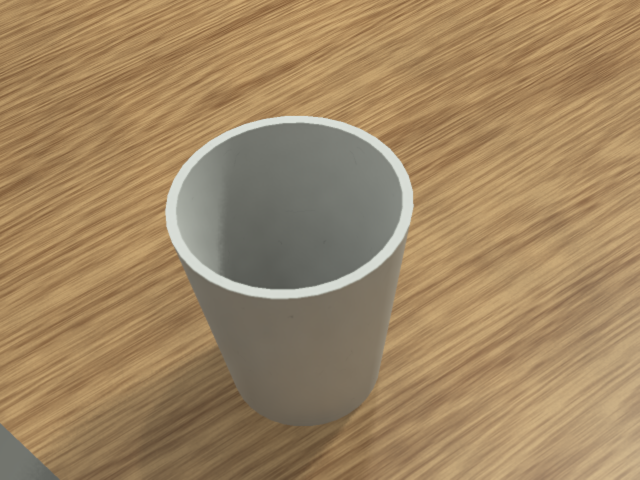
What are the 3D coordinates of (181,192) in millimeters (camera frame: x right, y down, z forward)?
(-40, -14, 346)

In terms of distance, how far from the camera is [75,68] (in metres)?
0.507

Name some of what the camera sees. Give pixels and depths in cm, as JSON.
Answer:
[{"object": "cup", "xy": [294, 236], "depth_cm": 39.1}]

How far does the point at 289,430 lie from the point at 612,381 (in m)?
0.107

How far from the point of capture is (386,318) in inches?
14.10

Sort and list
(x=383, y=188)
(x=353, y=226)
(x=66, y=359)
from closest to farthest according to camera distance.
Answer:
(x=383, y=188), (x=353, y=226), (x=66, y=359)

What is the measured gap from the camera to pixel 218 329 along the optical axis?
35.0 cm

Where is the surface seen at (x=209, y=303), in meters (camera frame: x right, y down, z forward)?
(-0.031, 0.018, 0.337)

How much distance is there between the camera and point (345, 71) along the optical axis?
19.56 inches

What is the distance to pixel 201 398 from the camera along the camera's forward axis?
0.393m

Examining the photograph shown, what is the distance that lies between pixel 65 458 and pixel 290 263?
0.097 metres

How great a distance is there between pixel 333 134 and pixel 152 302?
0.103 m

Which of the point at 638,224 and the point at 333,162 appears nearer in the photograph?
the point at 333,162

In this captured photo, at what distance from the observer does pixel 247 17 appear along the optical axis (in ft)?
1.719

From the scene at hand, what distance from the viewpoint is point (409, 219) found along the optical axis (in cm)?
33.2

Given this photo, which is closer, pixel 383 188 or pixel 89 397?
pixel 383 188

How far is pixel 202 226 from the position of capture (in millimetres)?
362

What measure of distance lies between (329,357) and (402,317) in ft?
0.225
